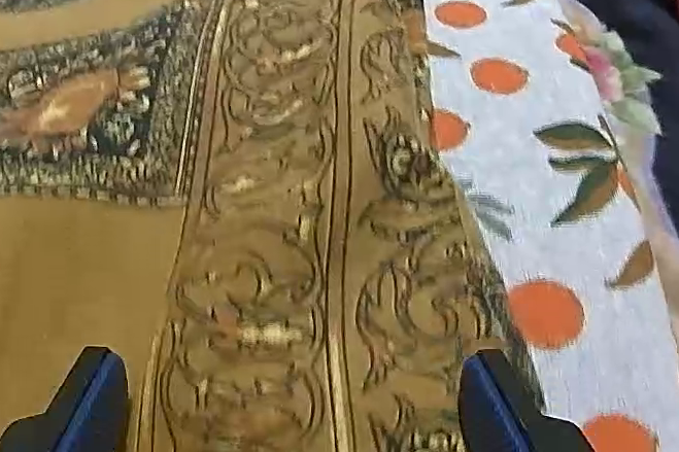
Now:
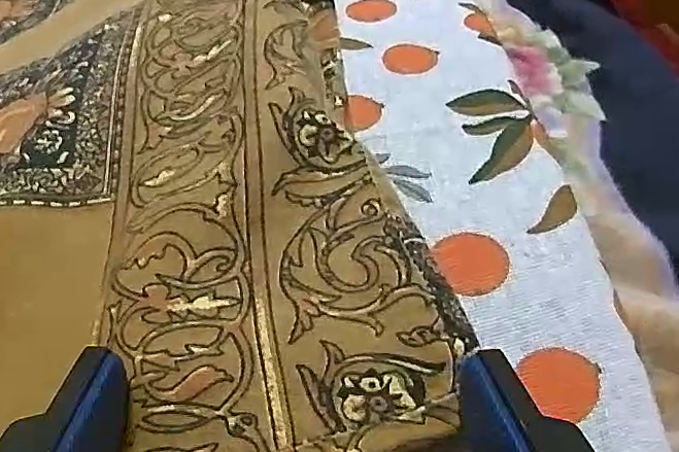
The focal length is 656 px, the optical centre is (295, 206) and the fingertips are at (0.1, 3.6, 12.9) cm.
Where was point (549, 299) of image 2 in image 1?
[618, 360]
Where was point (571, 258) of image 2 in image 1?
[643, 318]
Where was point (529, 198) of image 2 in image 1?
[608, 248]
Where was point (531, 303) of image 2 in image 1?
[599, 362]
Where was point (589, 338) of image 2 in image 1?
[652, 403]
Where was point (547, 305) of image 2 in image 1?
[616, 366]
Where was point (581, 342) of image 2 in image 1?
[644, 408]
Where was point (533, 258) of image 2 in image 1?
[607, 315]
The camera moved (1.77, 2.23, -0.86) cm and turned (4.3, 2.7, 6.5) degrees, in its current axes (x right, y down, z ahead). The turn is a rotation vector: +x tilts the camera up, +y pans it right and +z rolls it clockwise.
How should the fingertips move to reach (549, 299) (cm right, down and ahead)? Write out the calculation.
In image 1: (618, 360)
Lens distortion: too large to triangulate
Depth by eye ~ 16.6 cm
Right of the camera ~ 6.9 cm
Down from the camera ~ 2.5 cm
From the fingertips = (right, down, depth) - fingertips = (6.9, 2.5, 16.6) - (0.1, 3.6, 12.9) = (6.8, -1.1, 3.7) cm
Between the fingers? no
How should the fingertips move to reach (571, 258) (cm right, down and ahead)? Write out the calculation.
In image 1: (643, 318)
Lens distortion: too large to triangulate
Depth by eye ~ 17.4 cm
Right of the camera ~ 7.8 cm
Down from the camera ~ 1.5 cm
From the fingertips = (right, down, depth) - fingertips = (7.8, 1.5, 17.4) - (0.1, 3.6, 12.9) = (7.7, -2.1, 4.5) cm
Between the fingers? no
